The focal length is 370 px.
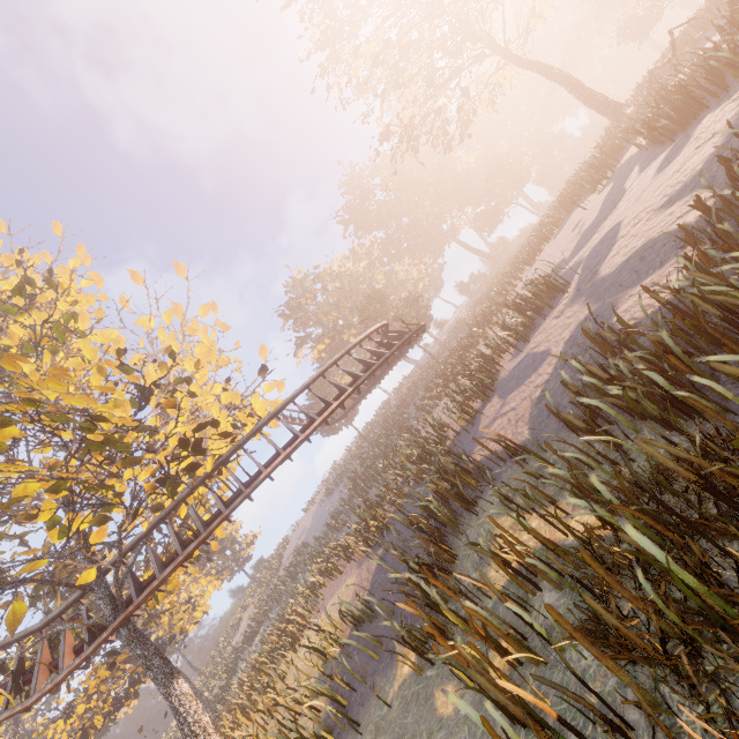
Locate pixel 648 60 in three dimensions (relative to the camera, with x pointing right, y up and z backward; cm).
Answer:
(4714, 5222, -6247)

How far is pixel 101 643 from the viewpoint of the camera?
36.2 feet

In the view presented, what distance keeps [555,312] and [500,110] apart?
7652cm

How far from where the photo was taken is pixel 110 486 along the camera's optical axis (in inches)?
372

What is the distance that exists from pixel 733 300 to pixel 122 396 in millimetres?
14268

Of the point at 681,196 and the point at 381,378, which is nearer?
the point at 681,196

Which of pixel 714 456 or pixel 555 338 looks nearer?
pixel 714 456

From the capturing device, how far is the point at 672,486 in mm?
4387

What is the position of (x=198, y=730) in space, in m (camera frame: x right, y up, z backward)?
(-4.81, -10.12, -10.37)

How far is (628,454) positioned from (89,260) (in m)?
22.1

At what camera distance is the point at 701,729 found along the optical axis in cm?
257

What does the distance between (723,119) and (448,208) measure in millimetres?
63543

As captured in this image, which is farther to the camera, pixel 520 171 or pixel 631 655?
pixel 520 171

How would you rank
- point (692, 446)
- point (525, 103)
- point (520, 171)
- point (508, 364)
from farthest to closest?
point (525, 103)
point (520, 171)
point (508, 364)
point (692, 446)

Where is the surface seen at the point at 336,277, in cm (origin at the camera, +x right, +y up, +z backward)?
(-503, 1404, -5653)

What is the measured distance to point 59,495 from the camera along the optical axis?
9602 millimetres

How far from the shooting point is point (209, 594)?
31.5m

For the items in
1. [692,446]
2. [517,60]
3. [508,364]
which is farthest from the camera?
[517,60]

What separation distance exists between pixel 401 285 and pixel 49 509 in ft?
182

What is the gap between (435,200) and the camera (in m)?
58.2

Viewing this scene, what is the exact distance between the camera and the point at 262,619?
36906mm

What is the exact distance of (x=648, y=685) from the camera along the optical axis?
10.3 ft

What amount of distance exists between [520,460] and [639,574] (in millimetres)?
5669
